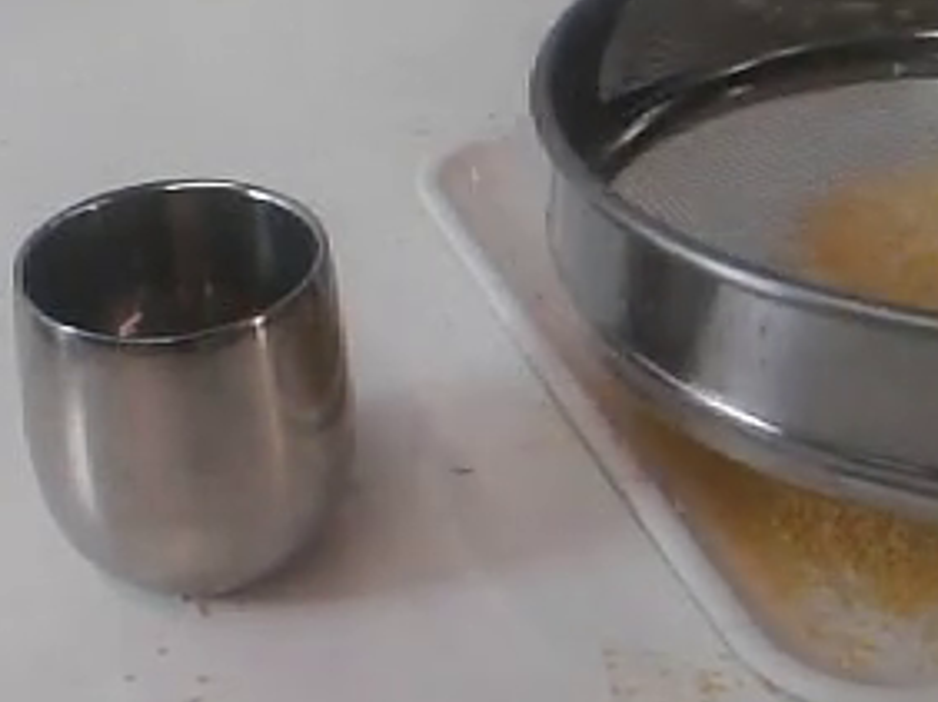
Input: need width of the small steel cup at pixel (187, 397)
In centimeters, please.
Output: The small steel cup at pixel (187, 397): about 6.8 cm.
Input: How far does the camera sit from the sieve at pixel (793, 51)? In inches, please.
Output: 18.6 in from the camera.
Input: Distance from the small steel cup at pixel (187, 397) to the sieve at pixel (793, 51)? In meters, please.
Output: Somewhere around 0.250 m.
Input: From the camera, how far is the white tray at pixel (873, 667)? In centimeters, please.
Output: About 33.5 cm from the camera.
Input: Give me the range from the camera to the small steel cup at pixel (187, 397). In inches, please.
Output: Looks like 12.7 in.
